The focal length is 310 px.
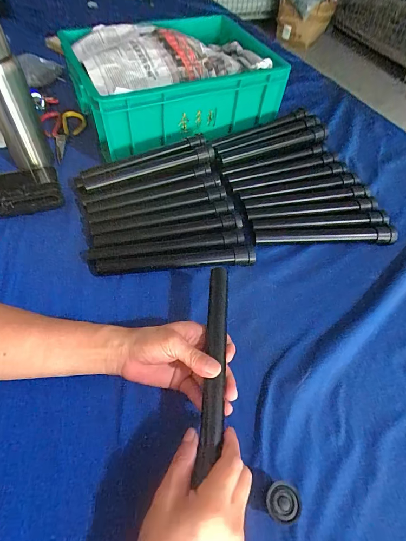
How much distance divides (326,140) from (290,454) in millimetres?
595

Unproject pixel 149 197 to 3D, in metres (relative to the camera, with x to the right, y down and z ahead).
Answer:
(-0.096, -0.131, 0.558)

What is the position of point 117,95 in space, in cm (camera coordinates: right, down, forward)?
(-13.8, -28.3, 50.5)

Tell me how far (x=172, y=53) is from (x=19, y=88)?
268 mm

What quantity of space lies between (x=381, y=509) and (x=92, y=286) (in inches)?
18.24

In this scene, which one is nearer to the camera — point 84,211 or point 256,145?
point 84,211

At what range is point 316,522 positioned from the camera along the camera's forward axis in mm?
325

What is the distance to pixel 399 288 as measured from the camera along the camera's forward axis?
48.5 cm

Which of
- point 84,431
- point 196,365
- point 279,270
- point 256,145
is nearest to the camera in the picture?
point 196,365

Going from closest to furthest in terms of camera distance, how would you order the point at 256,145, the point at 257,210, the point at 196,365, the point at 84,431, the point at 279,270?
the point at 196,365 < the point at 84,431 < the point at 279,270 < the point at 257,210 < the point at 256,145

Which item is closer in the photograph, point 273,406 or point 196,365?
point 196,365

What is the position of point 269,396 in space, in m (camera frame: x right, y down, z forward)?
(0.083, 0.157, 0.389)

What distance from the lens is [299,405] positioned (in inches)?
15.07

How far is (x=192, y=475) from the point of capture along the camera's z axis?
0.287 m

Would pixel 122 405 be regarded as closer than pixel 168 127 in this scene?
Yes

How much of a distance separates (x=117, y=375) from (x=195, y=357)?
0.107 meters

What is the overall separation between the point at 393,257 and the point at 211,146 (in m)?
0.388

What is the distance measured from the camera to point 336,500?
0.336 m

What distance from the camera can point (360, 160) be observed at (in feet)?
2.273

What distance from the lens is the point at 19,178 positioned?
0.570m

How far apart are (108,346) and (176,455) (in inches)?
5.45

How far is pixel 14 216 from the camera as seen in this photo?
0.532 meters

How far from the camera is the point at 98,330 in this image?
0.374 metres
